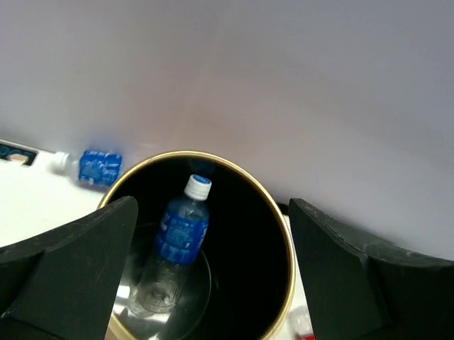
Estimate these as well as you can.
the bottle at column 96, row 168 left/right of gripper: left
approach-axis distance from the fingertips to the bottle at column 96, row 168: 23.4cm
